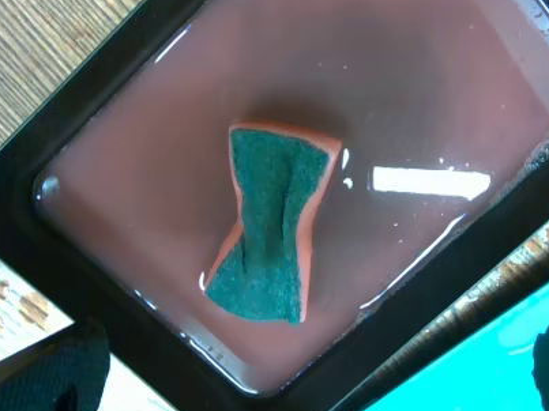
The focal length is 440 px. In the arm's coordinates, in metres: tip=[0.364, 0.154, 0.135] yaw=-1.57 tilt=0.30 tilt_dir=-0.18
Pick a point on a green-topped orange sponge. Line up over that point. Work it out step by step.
Green-topped orange sponge: at (274, 225)
Where the gripper would land: (308, 220)
Gap right in the image ≈ -0.016 m
Gap up in the image ≈ -0.002 m
Image right, in the arm's axes = (cos(yaw), sin(yaw)) = (cos(-1.57), sin(-1.57)) = (0.001, -1.000)
Image up, in the arm's axes = (-sin(yaw), cos(yaw)) = (1.000, 0.001)
Move = gap right × image right + gap up × image up = -0.016 × (0.001, -1.000) + (-0.002) × (1.000, 0.001) = (-0.002, 0.016) m
Target = tip + move = (0.364, 0.154) + (-0.002, 0.016) = (0.362, 0.170) m
Distance to move = √((-0.002)² + 0.016²) = 0.016 m
Already lined up (within 0.02 m)? 0.016 < 0.02, so yes
